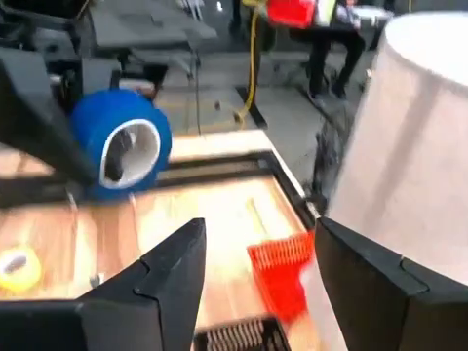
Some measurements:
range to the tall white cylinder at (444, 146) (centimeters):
14.1
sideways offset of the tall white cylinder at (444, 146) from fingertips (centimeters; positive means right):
+8.4
